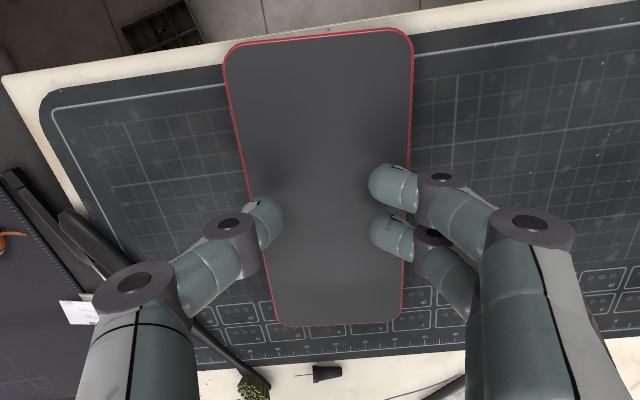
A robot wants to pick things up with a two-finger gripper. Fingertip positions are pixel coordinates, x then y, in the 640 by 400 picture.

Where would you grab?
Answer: [[322, 384], [331, 354]]

